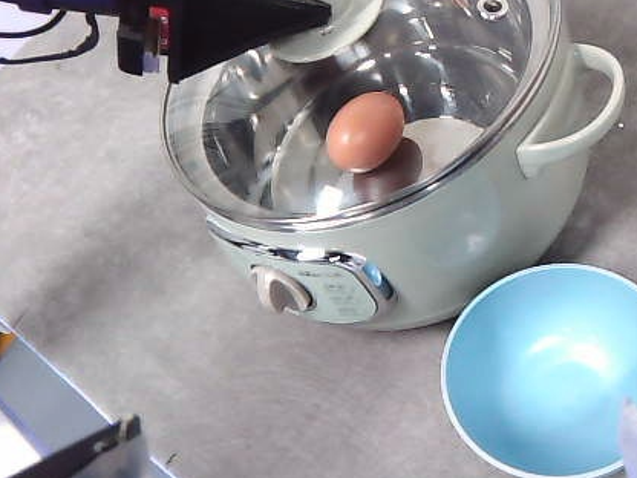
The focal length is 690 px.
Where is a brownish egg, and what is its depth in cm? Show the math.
Location: (366, 132)
Endpoints: (365, 94), (365, 172)
Size in the image = 172 - 94 = 78 px
Actual size ≈ 5.0 cm
Distance = focal length · actual size / size in the image = 690 · 5.0 / 78 = 44.2 cm
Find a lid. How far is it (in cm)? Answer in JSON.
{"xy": [455, 75], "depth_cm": 47.7}
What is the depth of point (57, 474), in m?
0.101
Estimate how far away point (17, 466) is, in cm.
51.9
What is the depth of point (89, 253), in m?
0.591
